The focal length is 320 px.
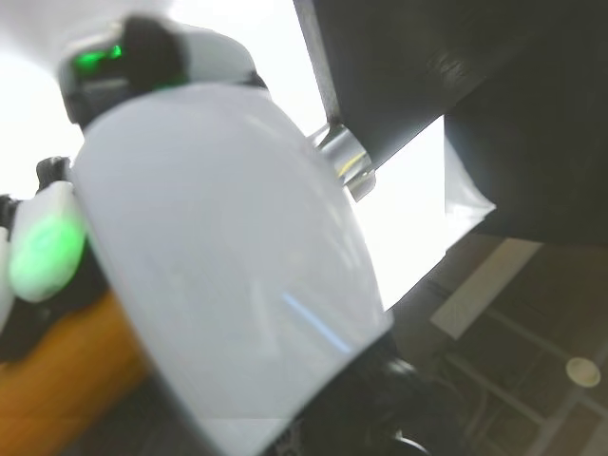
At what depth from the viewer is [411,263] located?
0.715m

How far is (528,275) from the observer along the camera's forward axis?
7.341 ft

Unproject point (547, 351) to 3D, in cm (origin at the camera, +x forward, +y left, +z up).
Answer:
(197.3, -149.3, -61.9)

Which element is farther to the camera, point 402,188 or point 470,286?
point 470,286

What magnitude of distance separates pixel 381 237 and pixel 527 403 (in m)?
1.984

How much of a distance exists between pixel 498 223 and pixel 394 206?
40.4 centimetres

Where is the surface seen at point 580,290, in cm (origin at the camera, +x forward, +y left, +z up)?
(205.5, -178.3, -23.0)

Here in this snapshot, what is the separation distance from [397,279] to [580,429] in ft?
6.174

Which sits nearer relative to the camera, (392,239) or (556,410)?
(392,239)

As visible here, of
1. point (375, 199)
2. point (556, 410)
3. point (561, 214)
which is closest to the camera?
point (375, 199)

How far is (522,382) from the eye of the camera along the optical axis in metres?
1.957

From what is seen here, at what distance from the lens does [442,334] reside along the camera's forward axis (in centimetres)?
215.6

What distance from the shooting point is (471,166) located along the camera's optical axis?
0.641 m

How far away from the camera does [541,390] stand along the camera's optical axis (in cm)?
188.6

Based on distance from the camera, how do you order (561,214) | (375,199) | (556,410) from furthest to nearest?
(556,410), (561,214), (375,199)

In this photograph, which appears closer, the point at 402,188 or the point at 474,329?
the point at 402,188

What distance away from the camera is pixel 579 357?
187.6 cm

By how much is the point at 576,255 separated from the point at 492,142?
2182 millimetres

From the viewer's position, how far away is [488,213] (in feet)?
2.453

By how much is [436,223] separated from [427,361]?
1.745 metres

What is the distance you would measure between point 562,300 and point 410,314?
103.3 cm

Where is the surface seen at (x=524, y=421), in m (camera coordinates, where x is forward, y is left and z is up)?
(1.848, -1.263, -1.002)
